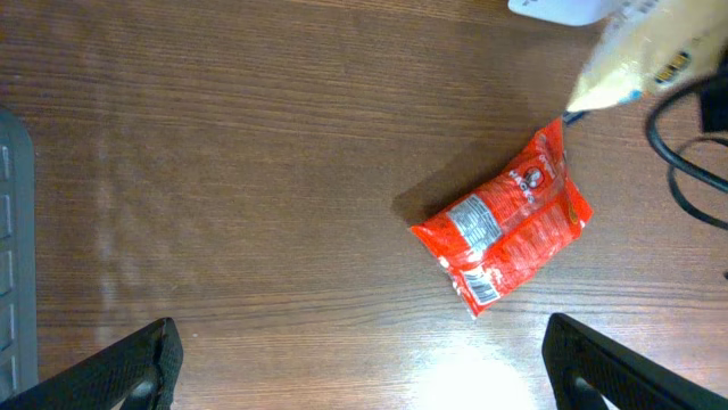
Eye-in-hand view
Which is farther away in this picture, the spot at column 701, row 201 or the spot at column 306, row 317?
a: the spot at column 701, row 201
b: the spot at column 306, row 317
a
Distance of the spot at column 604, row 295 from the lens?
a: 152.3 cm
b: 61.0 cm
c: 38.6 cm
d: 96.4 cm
c
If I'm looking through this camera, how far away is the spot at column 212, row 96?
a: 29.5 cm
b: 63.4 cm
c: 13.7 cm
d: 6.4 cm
a
